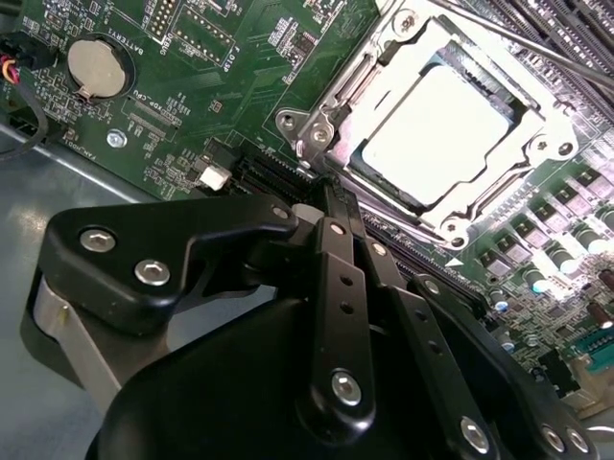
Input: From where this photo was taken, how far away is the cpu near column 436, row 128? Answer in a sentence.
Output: It's roughly 5.5 in from the lens.
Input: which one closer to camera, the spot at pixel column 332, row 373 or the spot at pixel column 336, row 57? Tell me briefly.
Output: Should be the spot at pixel column 332, row 373.
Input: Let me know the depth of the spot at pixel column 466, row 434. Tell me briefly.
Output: Somewhere near 2.6 in.
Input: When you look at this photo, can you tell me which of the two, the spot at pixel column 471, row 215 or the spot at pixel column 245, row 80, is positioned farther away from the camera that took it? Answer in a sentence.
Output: The spot at pixel column 471, row 215, it's more distant.
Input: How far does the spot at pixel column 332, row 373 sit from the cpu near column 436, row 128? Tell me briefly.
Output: 4.1 in or so.
